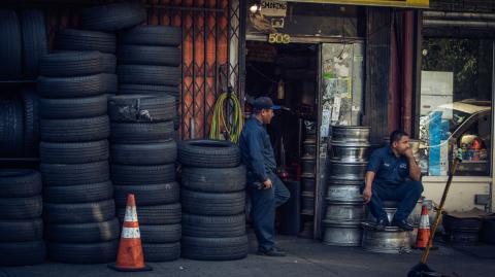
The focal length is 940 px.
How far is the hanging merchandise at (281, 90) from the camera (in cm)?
1481.2
